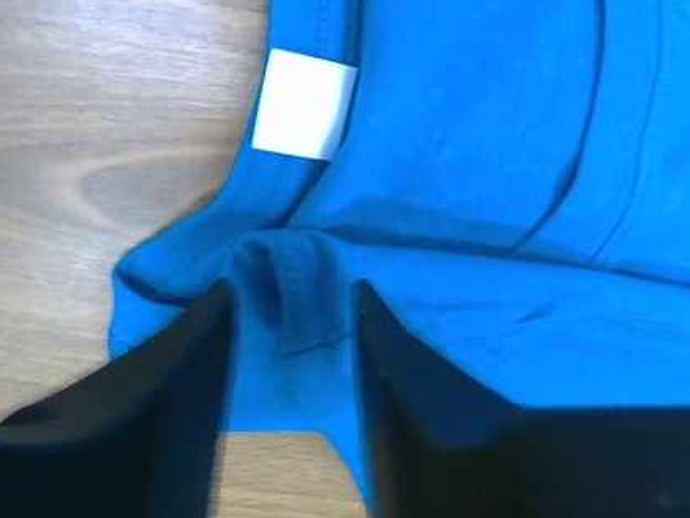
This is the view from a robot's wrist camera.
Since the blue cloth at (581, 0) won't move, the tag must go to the right in the image to meet it.
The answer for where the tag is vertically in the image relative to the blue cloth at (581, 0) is down.
